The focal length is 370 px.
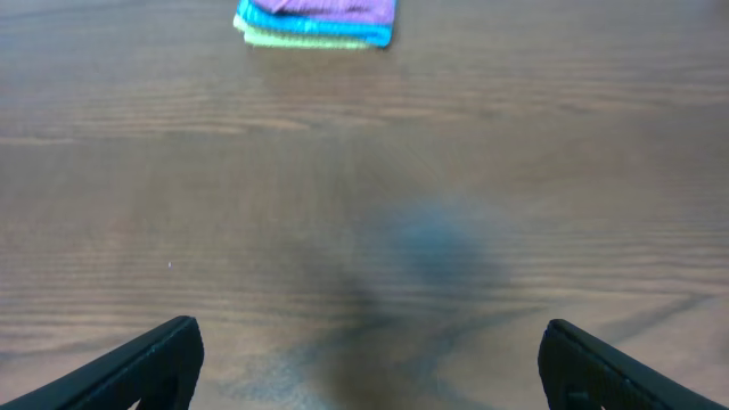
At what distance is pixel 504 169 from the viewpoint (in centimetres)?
31.8

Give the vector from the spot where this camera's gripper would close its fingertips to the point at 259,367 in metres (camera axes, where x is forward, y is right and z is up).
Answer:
(0.146, -0.070, -0.072)

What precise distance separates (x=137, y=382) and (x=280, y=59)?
0.387 m

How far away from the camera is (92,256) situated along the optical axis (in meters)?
0.284

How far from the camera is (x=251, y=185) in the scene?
31.6 centimetres

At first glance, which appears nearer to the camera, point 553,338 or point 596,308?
point 553,338

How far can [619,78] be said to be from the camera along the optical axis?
0.374 meters

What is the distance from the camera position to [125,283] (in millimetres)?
272

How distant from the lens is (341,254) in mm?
281

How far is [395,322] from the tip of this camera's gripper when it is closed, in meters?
0.167

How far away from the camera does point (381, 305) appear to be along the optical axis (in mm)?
260

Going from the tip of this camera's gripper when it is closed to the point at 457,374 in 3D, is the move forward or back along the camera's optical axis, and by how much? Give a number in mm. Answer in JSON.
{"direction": "forward", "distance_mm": 141}

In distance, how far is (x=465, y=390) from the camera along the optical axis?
9.11 inches

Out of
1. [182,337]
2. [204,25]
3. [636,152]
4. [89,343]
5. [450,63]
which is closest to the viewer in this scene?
[182,337]

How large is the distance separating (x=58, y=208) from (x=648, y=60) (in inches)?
23.00

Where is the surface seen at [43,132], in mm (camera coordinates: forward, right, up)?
(355, -314, 71)

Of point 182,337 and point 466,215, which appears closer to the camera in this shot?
point 182,337

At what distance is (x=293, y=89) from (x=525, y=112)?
230 mm

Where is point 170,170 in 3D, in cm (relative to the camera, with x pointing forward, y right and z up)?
(32.7, -17.5, 3.2)

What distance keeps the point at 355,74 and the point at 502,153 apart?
17.0 cm

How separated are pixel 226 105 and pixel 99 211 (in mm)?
147

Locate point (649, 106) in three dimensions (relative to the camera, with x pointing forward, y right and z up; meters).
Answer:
(0.353, 0.272, 0.096)

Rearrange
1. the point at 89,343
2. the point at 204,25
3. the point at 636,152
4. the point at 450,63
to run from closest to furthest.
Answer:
the point at 89,343, the point at 636,152, the point at 450,63, the point at 204,25

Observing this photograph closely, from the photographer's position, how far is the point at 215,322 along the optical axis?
0.839ft

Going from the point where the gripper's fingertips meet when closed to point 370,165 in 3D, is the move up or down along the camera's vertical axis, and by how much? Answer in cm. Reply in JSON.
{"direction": "up", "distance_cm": 6.9}

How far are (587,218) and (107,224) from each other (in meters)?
0.386

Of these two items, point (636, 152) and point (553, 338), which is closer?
point (553, 338)
